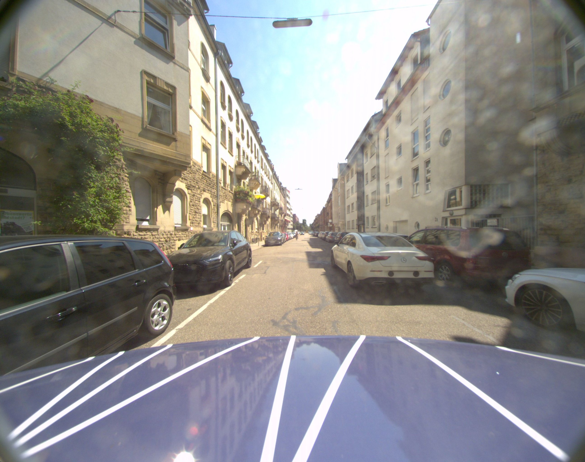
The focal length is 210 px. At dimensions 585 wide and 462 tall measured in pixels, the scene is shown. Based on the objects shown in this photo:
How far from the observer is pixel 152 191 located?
9196 millimetres

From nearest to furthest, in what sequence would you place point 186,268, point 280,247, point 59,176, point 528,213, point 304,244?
point 186,268
point 59,176
point 528,213
point 280,247
point 304,244

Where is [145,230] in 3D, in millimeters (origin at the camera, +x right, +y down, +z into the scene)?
(-6109, -100, 8441)

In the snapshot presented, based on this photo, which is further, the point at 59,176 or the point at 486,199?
the point at 486,199

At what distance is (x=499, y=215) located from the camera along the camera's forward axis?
10.4m

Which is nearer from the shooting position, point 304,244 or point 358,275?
point 358,275

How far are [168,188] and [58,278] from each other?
8769 mm

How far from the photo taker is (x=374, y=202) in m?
24.4

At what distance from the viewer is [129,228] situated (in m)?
7.77

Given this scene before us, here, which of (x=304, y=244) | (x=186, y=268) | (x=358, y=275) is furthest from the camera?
(x=304, y=244)

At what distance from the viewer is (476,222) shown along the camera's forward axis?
33.8ft

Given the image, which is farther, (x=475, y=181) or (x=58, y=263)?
(x=475, y=181)

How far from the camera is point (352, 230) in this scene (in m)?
34.0

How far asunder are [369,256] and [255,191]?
1028 inches

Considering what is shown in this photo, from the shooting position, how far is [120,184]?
7.47m

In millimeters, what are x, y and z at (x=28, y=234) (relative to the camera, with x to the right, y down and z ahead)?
(-7579, 34, 5867)

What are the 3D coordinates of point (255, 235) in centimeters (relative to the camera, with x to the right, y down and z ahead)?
(-531, 28, 2865)

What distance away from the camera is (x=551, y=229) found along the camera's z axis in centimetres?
697

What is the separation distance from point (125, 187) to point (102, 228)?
1.71m

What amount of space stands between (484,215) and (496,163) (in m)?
2.70

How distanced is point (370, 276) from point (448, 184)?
35.7ft

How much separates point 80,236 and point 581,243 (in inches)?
600

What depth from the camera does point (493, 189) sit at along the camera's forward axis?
10541 mm
